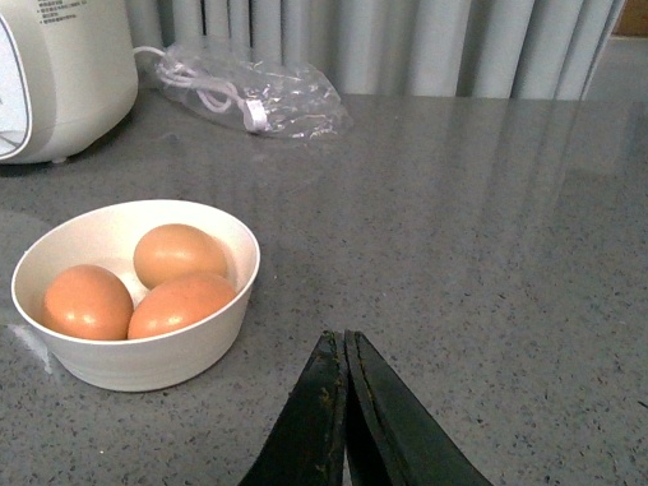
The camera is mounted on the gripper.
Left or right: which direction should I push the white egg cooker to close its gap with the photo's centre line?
right
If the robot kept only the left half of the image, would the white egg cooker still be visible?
yes
